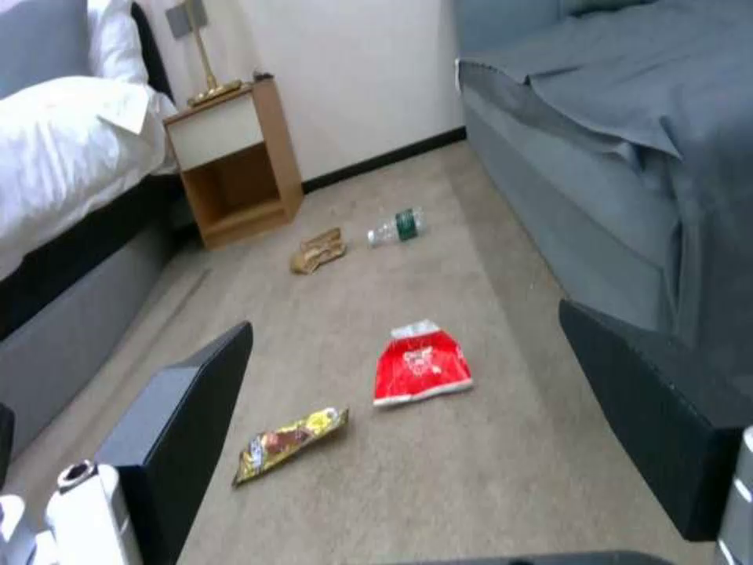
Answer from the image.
| depth of the red snack bag | 65.8 centimeters. |
| the red snack bag span | 14.7 centimeters. |
